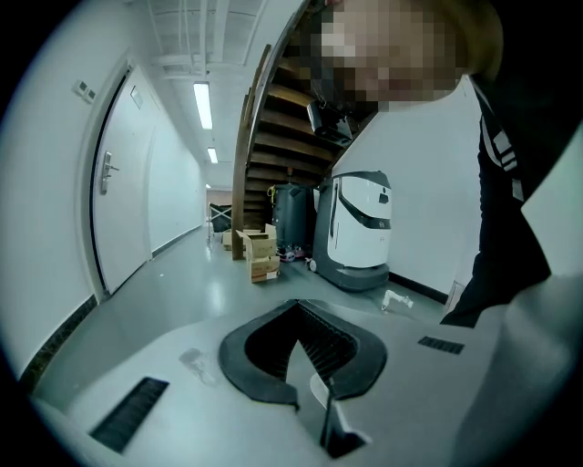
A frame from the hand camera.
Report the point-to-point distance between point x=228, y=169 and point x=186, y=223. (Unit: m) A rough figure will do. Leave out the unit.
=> 2.6
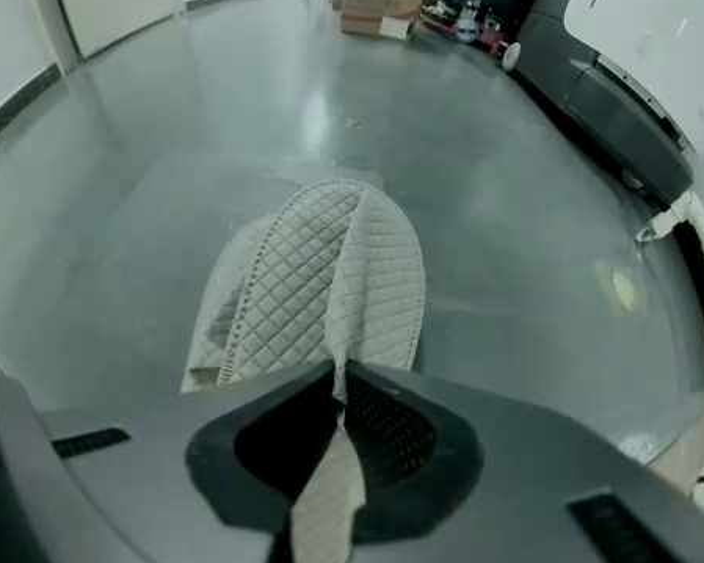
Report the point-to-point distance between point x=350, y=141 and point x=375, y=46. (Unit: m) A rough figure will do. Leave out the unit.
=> 0.6
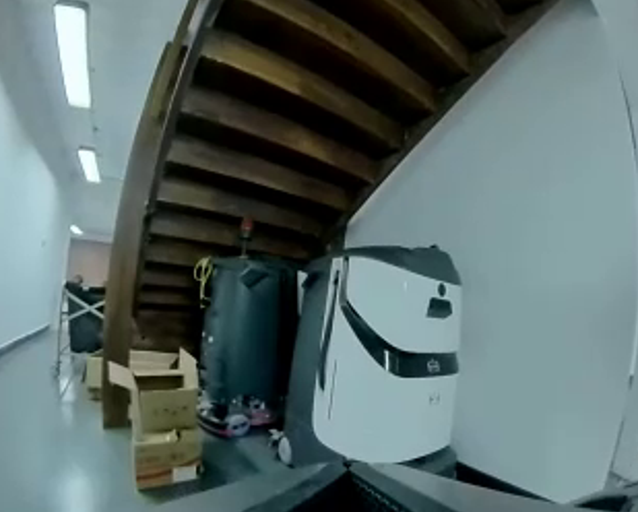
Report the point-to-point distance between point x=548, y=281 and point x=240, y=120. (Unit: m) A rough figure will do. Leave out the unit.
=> 1.6
